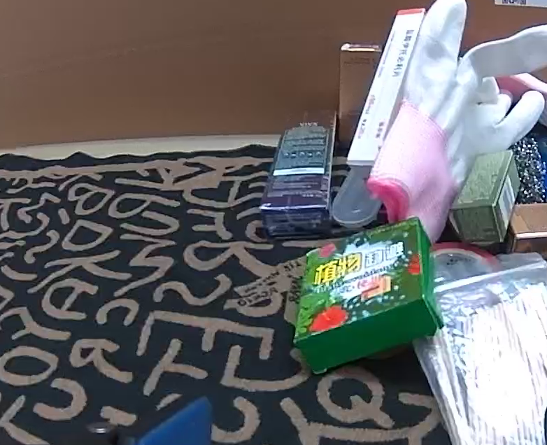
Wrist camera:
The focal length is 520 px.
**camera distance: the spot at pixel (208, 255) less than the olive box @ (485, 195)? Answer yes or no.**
No.

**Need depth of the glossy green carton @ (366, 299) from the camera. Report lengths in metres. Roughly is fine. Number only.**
0.21

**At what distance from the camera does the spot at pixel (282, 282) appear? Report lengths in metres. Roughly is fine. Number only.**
0.27

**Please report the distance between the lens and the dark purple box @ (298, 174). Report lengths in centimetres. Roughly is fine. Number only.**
32

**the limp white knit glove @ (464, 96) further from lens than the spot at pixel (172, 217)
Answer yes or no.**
No.

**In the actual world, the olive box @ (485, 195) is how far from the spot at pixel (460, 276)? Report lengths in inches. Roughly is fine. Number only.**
2

